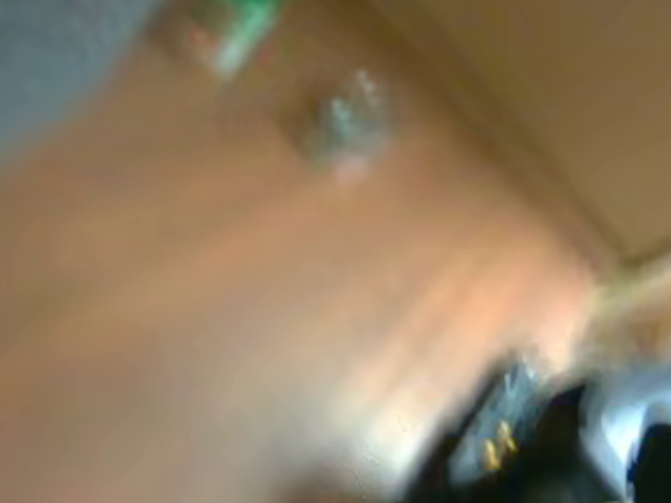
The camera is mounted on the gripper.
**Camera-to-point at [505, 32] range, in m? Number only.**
0.89

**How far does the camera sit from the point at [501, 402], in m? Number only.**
0.55

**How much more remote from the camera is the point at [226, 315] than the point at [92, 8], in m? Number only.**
0.14

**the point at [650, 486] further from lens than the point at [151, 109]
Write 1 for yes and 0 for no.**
0

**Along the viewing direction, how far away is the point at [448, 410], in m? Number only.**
0.54

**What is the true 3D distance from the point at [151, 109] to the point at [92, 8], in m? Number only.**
0.19

